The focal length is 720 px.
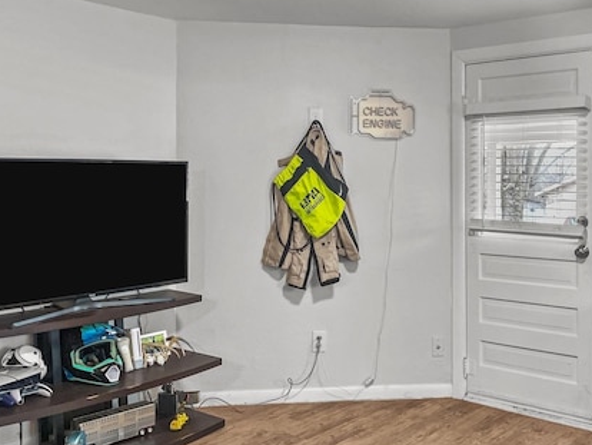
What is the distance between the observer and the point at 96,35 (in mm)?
3929

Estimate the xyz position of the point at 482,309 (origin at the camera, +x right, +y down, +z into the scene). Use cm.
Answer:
(114, 53, 429)

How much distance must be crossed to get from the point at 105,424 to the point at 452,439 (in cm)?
176

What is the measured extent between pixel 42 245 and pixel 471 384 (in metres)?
2.58

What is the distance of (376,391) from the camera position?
4392 mm

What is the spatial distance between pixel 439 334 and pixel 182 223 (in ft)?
5.63

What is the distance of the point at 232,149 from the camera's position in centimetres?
432

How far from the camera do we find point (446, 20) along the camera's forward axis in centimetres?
410

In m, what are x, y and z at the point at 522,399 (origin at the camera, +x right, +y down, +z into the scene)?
(1.33, 1.04, 4.12)

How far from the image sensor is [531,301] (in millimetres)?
4063

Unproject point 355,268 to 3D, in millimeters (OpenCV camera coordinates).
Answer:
(365, 281, 4392)

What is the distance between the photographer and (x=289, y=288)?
436 centimetres

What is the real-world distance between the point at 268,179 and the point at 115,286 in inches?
45.1

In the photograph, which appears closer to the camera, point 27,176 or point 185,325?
point 27,176

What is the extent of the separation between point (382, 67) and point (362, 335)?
164 cm

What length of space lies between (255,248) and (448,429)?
5.03 ft

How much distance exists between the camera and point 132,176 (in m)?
3.72

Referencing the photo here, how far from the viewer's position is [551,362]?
400cm

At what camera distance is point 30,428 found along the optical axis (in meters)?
3.68

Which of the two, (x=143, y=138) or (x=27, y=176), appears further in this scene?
(x=143, y=138)
